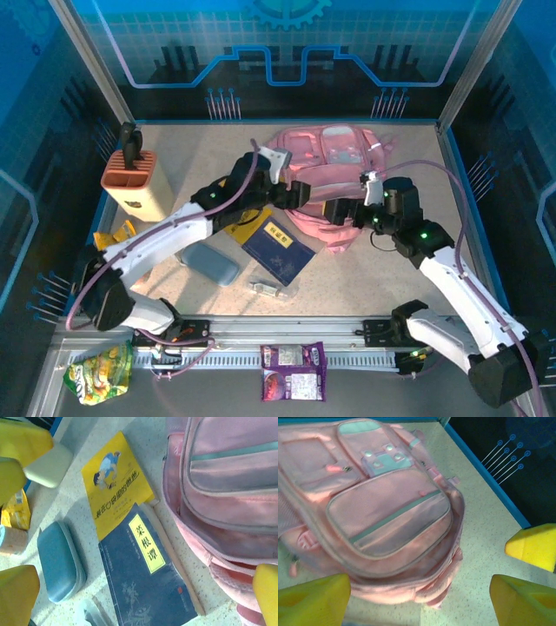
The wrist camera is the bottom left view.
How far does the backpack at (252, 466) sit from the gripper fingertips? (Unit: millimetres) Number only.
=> 191
